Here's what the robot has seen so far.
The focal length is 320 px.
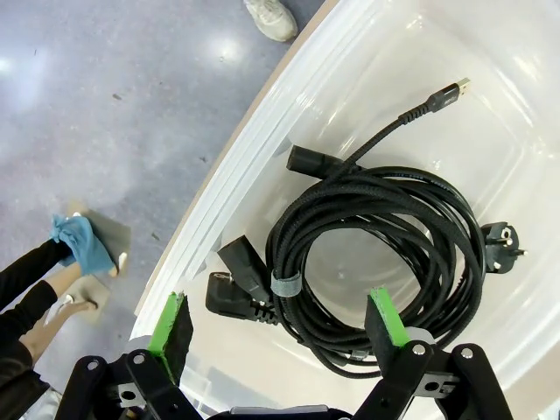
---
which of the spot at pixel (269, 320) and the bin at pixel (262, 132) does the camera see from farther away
the spot at pixel (269, 320)
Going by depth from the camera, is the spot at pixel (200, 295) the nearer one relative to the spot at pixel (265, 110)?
no
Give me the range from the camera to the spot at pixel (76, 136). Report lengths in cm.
around 120.3cm
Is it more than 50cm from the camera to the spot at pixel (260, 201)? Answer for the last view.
no
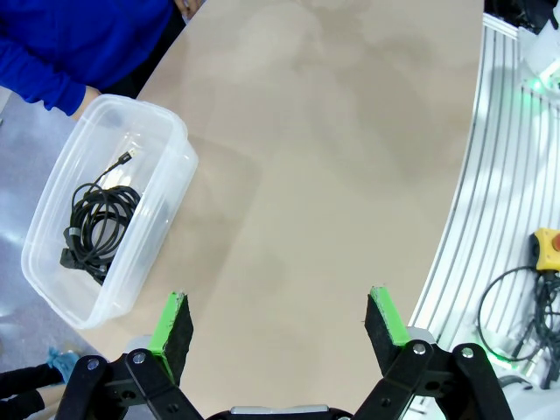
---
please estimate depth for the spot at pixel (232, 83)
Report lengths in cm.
around 52.8cm
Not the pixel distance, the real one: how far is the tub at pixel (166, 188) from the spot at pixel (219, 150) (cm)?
around 12.4cm
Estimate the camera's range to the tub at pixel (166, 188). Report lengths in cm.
around 41.4cm
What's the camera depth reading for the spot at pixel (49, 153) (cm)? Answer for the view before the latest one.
around 125.5cm
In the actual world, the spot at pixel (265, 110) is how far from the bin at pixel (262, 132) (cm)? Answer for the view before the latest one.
around 0.9cm
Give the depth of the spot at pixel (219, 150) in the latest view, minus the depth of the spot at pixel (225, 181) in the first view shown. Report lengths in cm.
37.3cm
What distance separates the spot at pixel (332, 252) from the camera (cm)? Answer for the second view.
around 43.6cm
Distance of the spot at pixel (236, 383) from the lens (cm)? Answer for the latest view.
around 41.7cm
